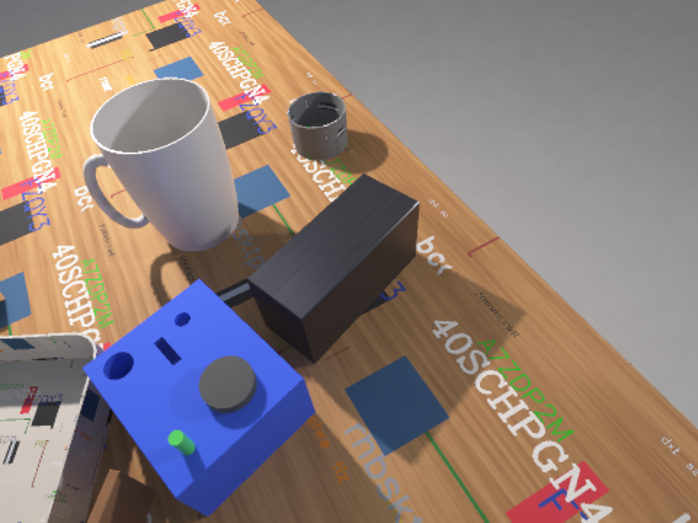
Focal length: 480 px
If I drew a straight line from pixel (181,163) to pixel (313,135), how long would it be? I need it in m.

0.17

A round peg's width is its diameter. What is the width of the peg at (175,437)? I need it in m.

0.01

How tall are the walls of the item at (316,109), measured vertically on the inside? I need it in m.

0.04

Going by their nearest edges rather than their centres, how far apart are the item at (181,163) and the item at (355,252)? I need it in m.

0.10

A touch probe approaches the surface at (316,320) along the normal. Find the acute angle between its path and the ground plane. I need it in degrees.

0

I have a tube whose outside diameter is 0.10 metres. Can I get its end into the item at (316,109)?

Nope.

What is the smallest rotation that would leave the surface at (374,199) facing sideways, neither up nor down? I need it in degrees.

90

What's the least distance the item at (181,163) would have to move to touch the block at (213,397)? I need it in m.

0.08

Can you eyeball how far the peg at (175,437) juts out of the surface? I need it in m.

0.02

